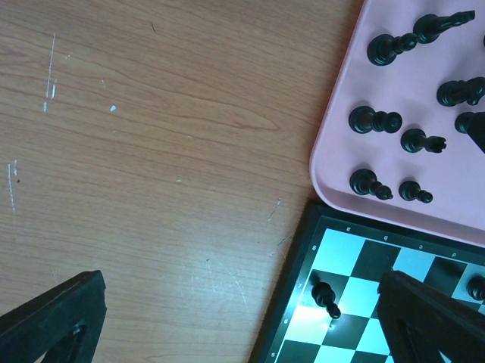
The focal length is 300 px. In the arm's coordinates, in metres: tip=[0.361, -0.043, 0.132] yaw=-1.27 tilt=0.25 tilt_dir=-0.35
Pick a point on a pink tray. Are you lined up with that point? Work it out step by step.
Pink tray: at (403, 87)
Going straight down, the gripper lands at: (216, 193)
Gap right in the picture: about 0.133 m
Gap up in the picture: about 0.073 m
Picture right, in the arm's axes = (cos(yaw), sin(yaw)) = (cos(-1.27), sin(-1.27)) = (0.296, -0.955)
Picture up, in the arm's axes = (-sin(yaw), cos(yaw)) = (0.955, 0.296)
Move = gap right * picture right + gap up * picture up = 0.133 * (0.296, -0.955) + 0.073 * (0.955, 0.296) = (0.109, -0.105) m
Goal = tip + move = (0.361, -0.043) + (0.109, -0.105) = (0.470, -0.148) m
Length of the move = sqrt(0.109^2 + (-0.105)^2) = 0.151 m
Lined up (within 0.02 m)? 0.151 >= 0.02, so no
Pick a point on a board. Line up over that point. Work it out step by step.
Board: at (342, 249)
Going straight down, the gripper lands at: (216, 193)
Gap right in the picture: about 0.090 m
Gap up in the picture: about -0.043 m
Picture right, in the arm's axes = (cos(yaw), sin(yaw)) = (cos(-1.27), sin(-1.27)) = (0.296, -0.955)
Picture up, in the arm's axes = (-sin(yaw), cos(yaw)) = (0.955, 0.296)
Move = gap right * picture right + gap up * picture up = 0.090 * (0.296, -0.955) + (-0.043) * (0.955, 0.296) = (-0.014, -0.099) m
Goal = tip + move = (0.361, -0.043) + (-0.014, -0.099) = (0.347, -0.142) m
Length of the move = sqrt((-0.014)^2 + (-0.099)^2) = 0.100 m
Lined up already (within 0.02 m)? 0.100 >= 0.02, so no
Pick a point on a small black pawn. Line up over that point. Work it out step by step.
Small black pawn: at (384, 47)
Going straight down, the gripper lands at: (216, 193)
Gap right in the picture: about 0.108 m
Gap up in the picture: about 0.096 m
Picture right, in the arm's axes = (cos(yaw), sin(yaw)) = (cos(-1.27), sin(-1.27)) = (0.296, -0.955)
Picture up, in the arm's axes = (-sin(yaw), cos(yaw)) = (0.955, 0.296)
Move = gap right * picture right + gap up * picture up = 0.108 * (0.296, -0.955) + 0.096 * (0.955, 0.296) = (0.124, -0.075) m
Goal = tip + move = (0.361, -0.043) + (0.124, -0.075) = (0.485, -0.118) m
Length of the move = sqrt(0.124^2 + (-0.075)^2) = 0.145 m
Lined up already (within 0.02 m)? 0.145 >= 0.02, so no
